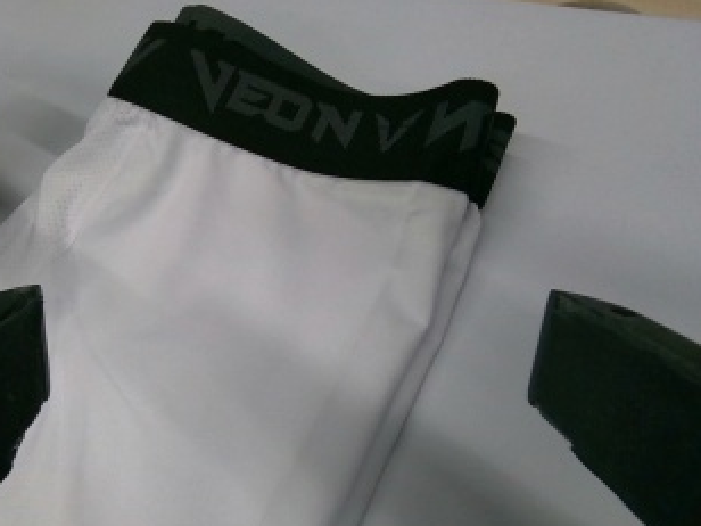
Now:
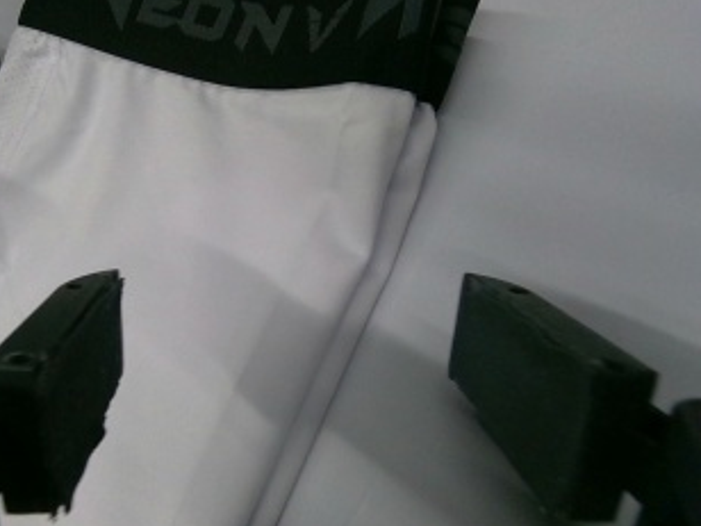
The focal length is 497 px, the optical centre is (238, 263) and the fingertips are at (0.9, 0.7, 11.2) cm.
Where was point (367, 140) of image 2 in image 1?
[429, 228]
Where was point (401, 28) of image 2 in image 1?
[462, 143]
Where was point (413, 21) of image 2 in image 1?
[471, 139]
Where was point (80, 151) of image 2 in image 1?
[160, 210]
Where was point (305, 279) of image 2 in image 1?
[370, 342]
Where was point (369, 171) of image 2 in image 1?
[430, 254]
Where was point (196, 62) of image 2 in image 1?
[277, 147]
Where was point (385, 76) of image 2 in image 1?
[447, 178]
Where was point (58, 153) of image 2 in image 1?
[138, 210]
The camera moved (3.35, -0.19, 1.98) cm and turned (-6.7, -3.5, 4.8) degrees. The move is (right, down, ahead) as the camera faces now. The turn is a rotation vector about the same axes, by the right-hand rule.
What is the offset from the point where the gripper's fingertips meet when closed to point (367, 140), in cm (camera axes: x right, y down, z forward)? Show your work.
Match in image 1: (429, 228)
Lens distortion: small
With the camera's turn undone = (429, 228) rotated by (6.7, 3.5, -4.8) degrees = (462, 149)
Parallax in x = 462 - 367 = 95 px
Pixels from centre = 462 - 238 = 224 px
Depth = (focal length · move right - pixels from centre · move ahead) / parallax = (497 · 3.35 - 224 · 1.98) / 95 = (1664.95 - 443.52) / 95 = 1221.43 / 95 = 12.9 cm
Right of the camera = (x - centre x) · depth / focal length = (367 - 238) · 12.9 / 497 = 3.3 cm
Down from the camera = (y - centre y) · depth / focal length = (140 - 263) · 12.9 / 497 = -3.2 cm
From the fingertips = (right, down, depth) - fingertips = (3.3, -3.2, 12.9) - (0.9, 0.7, 11.2) = (2.4, -3.9, 1.7) cm
Would closing now pinch that exact spot? no
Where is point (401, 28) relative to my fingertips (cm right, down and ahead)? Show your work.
Match in image 1: (462, 143)
Lens distortion: small
With the camera's turn undone = (462, 143) rotated by (6.7, 3.5, -4.8) degrees = (495, 53)
Parallax in x = 495 - 401 = 94 px
Pixels from centre = 495 - 238 = 257 px
Depth = (focal length · move right - pixels from centre · move ahead) / parallax = (497 · 3.35 - 257 · 1.98) / 94 = (1664.95 - 508.86) / 94 = 1156.09 / 94 = 12.3 cm
Right of the camera = (x - centre x) · depth / focal length = (401 - 238) · 12.3 / 497 = 4.0 cm
Down from the camera = (y - centre y) · depth / focal length = (28 - 263) · 12.3 / 497 = -5.8 cm
From the fingertips = (right, down, depth) - fingertips = (4.0, -5.8, 12.3) - (0.9, 0.7, 11.2) = (3.1, -6.5, 1.1) cm
Would closing now pinch that exact spot? no
